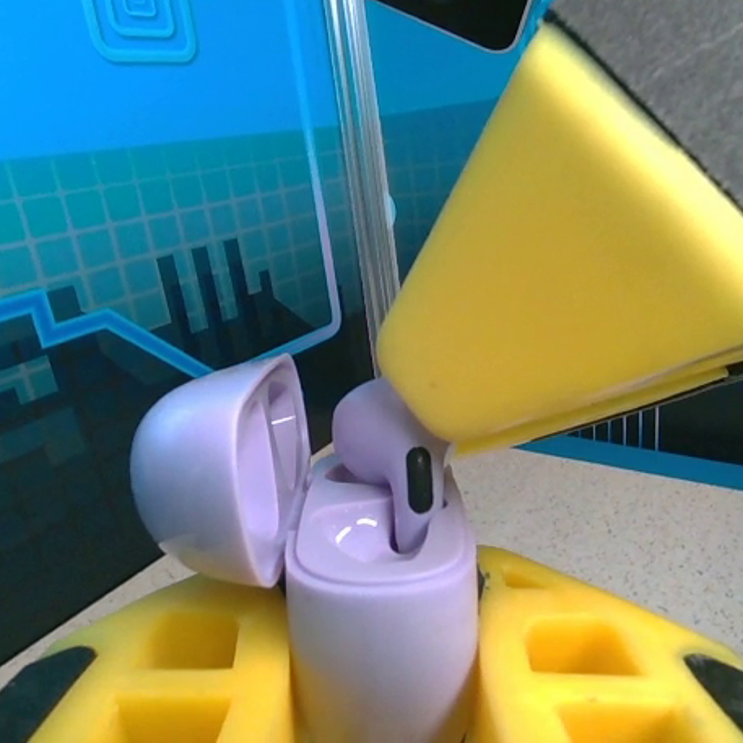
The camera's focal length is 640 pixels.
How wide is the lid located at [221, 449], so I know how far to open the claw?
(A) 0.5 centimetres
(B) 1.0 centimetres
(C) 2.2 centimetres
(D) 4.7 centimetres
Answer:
(C)
